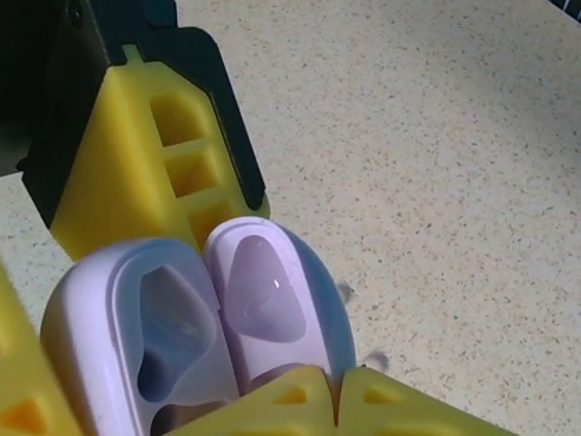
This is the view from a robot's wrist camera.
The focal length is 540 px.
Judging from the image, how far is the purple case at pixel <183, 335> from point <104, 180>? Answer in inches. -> 1.5
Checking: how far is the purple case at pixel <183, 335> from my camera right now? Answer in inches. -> 3.7
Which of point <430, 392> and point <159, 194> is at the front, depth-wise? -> point <159, 194>
